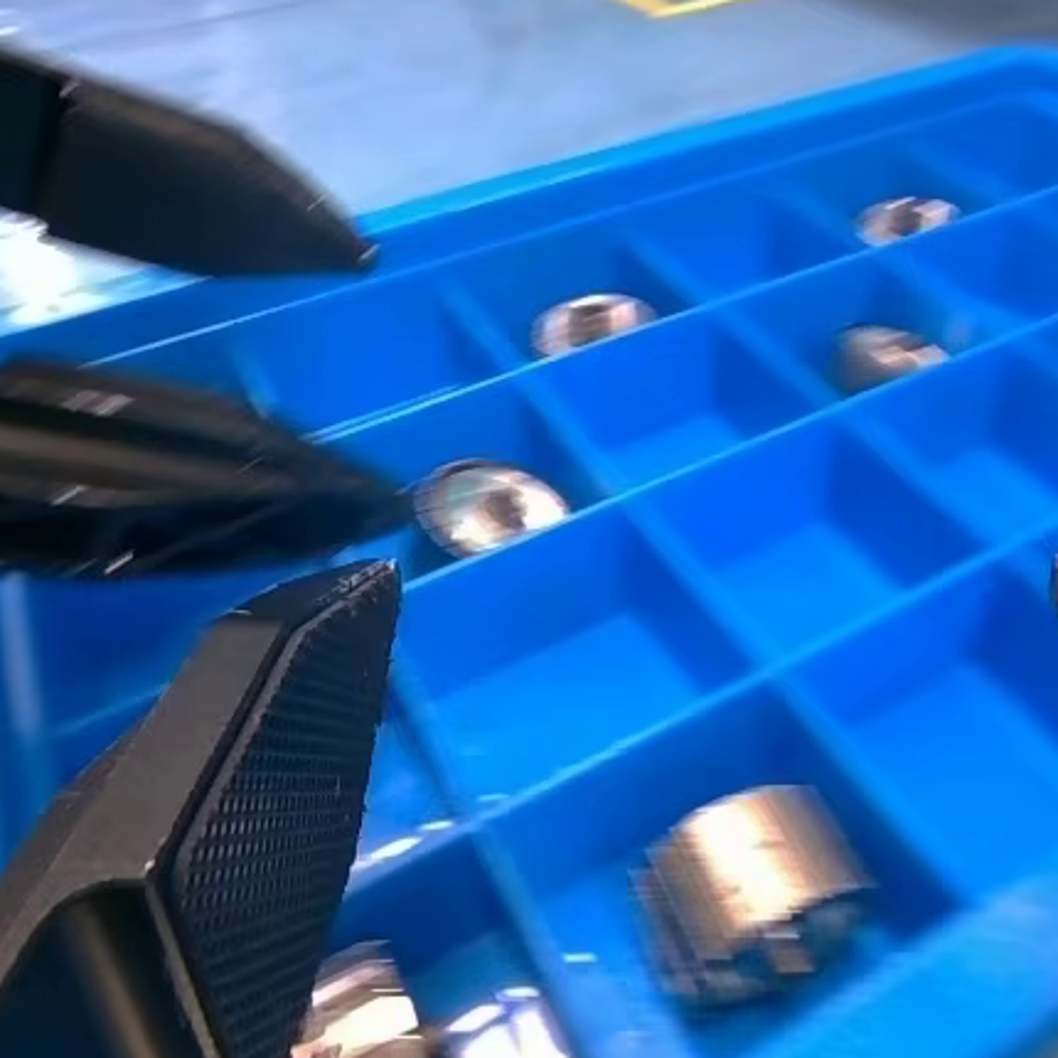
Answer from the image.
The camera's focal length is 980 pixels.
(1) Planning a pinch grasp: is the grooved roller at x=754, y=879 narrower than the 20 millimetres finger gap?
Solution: No
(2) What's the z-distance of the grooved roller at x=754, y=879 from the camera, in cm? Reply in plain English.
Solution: The grooved roller at x=754, y=879 has a depth from the camera of 14.8 centimetres.
